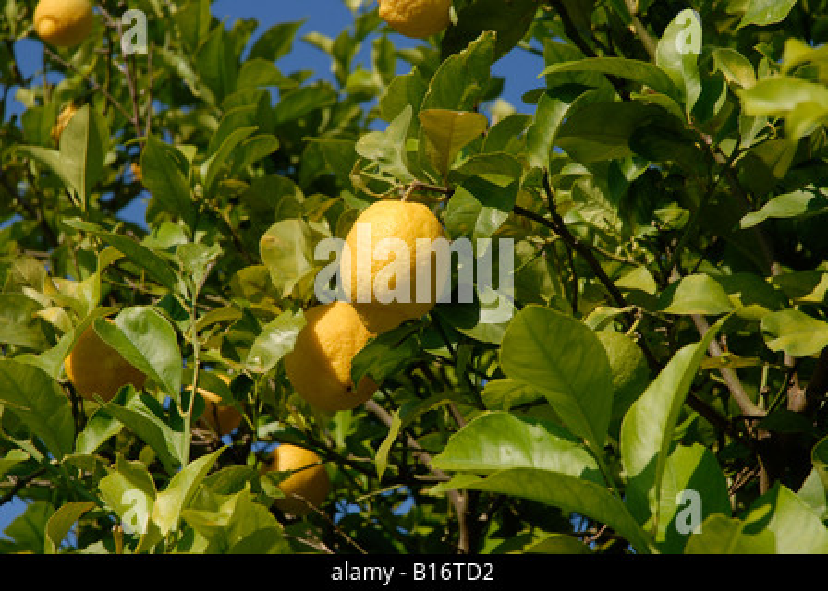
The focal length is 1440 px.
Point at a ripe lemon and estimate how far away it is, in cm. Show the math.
Pixel: (392, 265)
Edge pixels: (383, 331), (401, 202)
Apparent size = √((401 − 383)² + (331 − 202)²) = 130 px
Real size ≈ 7.8 cm
Depth = focal length × real size / apparent size = 1440 × 7.8 / 130 = 86.4 cm
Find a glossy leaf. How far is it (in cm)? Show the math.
Pixel: (562, 368)
Edge pixels: (520, 313), (607, 427)
Apparent size = √((607 − 520)² + (427 − 313)²) = 143 px
Real size ≈ 7.3 cm
Depth = focal length × real size / apparent size = 1440 × 7.3 / 143 = 73.5 cm
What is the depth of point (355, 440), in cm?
127.9
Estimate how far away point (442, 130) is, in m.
0.850
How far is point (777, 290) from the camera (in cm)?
96.3
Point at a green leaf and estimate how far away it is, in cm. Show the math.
Pixel: (559, 497)
Edge pixels: (435, 486), (649, 538)
Apparent size = √((649 − 435)² + (538 − 486)²) = 220 px
Real size ≈ 10.7 cm
Depth = focal length × real size / apparent size = 1440 × 10.7 / 220 = 70.0 cm
